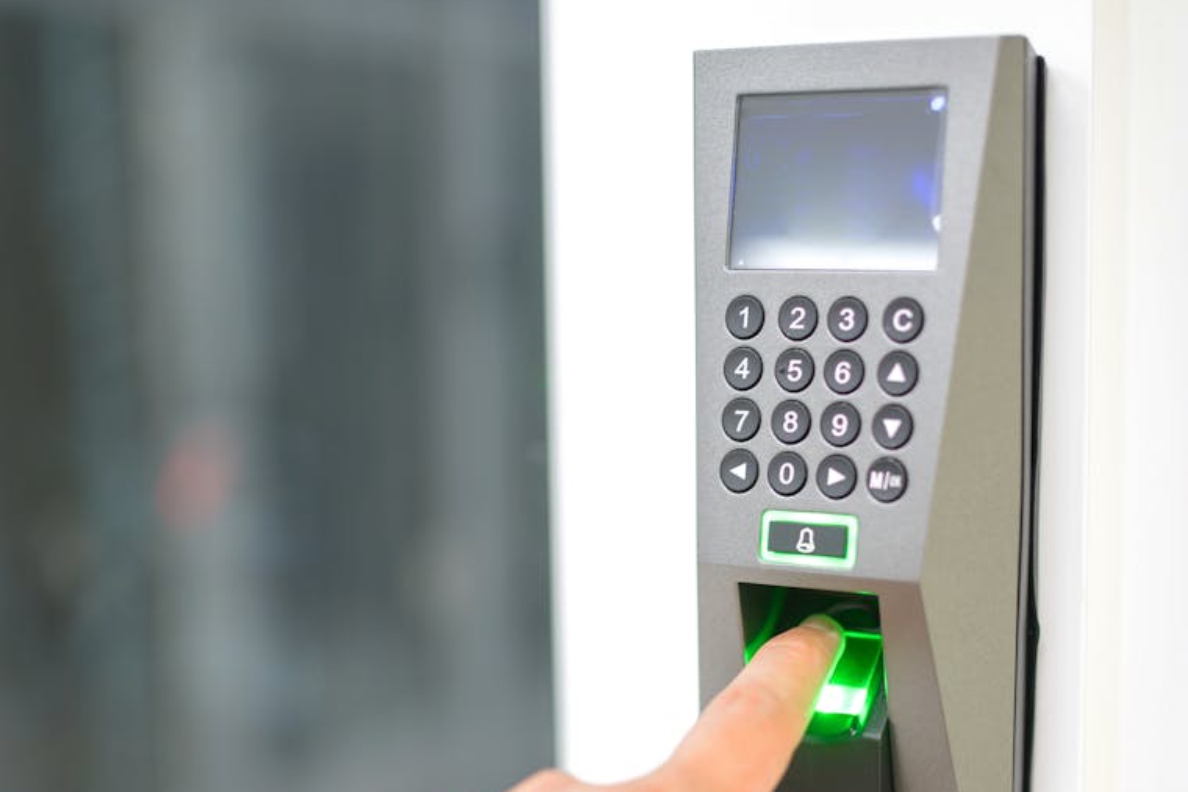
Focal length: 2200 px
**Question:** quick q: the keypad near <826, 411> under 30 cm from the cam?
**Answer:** no

